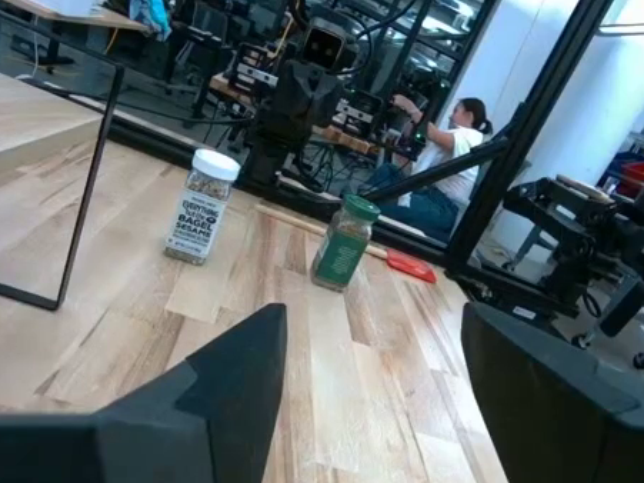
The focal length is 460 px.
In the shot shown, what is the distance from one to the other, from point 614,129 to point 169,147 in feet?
11.222

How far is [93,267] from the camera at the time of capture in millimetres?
419

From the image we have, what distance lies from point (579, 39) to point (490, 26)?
2823 millimetres

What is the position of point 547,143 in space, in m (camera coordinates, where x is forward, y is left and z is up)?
(3.334, -1.658, 0.718)

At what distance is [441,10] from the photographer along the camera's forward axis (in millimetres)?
3230

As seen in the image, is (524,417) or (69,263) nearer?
(524,417)

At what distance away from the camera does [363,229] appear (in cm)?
54.7

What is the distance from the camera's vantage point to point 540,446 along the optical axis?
0.073m

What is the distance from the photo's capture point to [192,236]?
1.557 ft

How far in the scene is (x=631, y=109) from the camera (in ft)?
10.230

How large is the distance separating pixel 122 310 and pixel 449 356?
355 mm

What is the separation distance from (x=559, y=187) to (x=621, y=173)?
9.874ft

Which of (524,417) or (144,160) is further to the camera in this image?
(144,160)

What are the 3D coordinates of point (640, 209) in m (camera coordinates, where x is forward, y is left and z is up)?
(0.781, -0.555, 0.056)

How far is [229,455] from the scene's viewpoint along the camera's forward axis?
0.067m

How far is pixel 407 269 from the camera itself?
2.418ft

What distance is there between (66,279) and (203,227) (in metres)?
0.143

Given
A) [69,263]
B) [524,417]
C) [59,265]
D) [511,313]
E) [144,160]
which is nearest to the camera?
[524,417]

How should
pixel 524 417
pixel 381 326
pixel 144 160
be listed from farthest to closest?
pixel 144 160 → pixel 381 326 → pixel 524 417

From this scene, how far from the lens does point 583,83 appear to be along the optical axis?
10.488 ft

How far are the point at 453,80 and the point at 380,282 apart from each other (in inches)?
118.29

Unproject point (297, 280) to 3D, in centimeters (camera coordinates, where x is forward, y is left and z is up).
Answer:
(55.4, 2.9, -4.7)

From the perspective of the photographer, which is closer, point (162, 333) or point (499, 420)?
point (499, 420)
